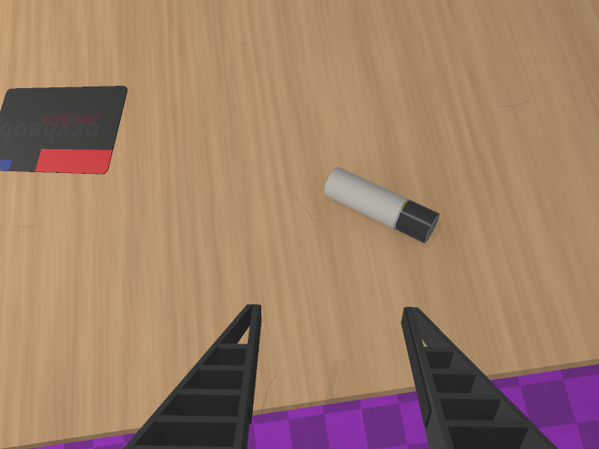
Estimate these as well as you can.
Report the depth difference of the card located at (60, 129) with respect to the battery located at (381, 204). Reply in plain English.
By about 7.4 centimeters.
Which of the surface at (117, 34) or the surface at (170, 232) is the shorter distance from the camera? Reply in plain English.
The surface at (170, 232) sits closer.
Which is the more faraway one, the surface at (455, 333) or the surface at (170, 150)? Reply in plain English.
The surface at (170, 150) is further away.
